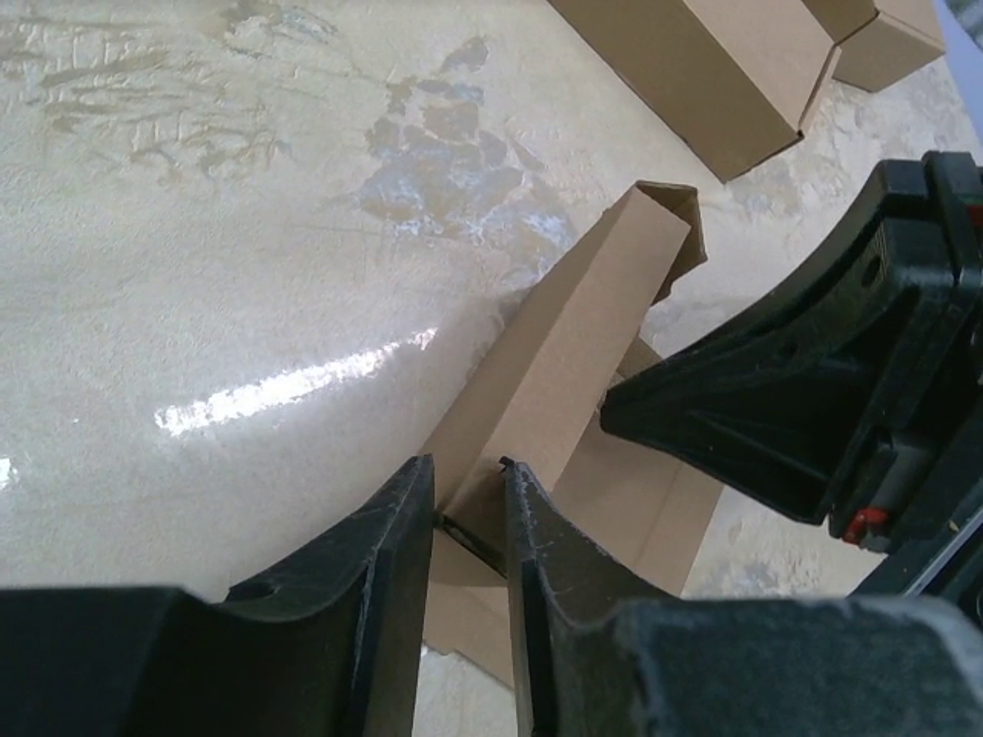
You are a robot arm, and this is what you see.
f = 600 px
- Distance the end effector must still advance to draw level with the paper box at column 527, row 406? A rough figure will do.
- 2 centimeters
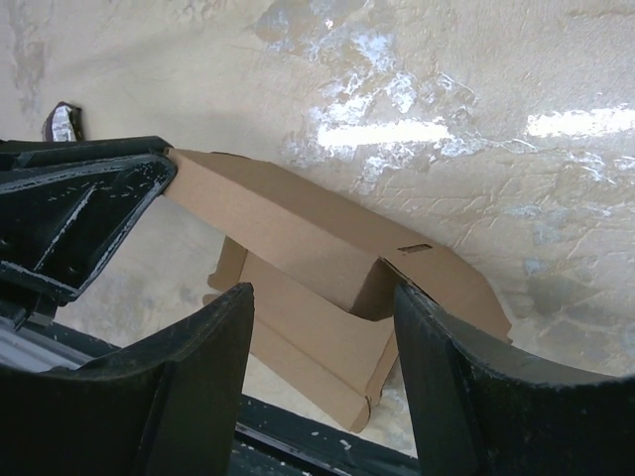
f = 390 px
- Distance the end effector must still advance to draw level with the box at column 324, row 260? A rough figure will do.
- 1 centimeter
